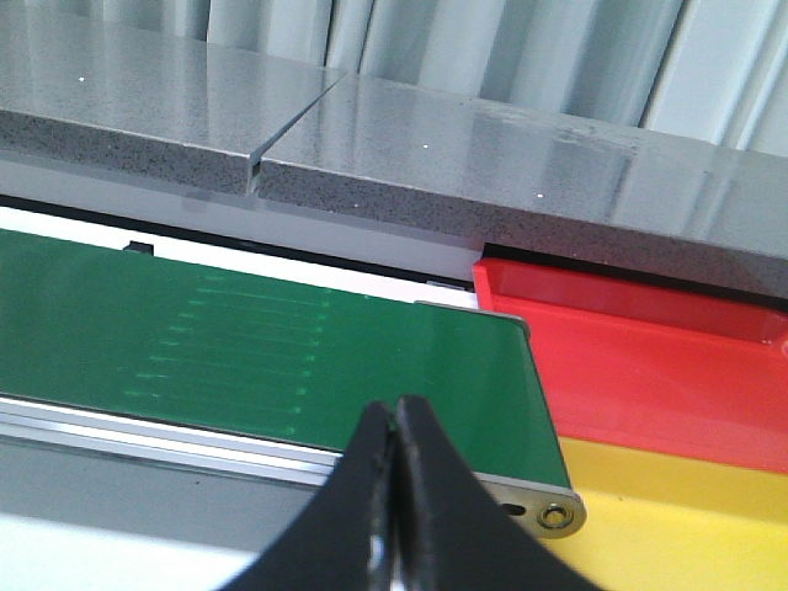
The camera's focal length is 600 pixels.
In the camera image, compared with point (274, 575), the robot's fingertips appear higher.
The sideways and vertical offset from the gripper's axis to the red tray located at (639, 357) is 20.8 centimeters right and 16.7 centimeters down.
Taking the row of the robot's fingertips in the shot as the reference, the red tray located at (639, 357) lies above it.
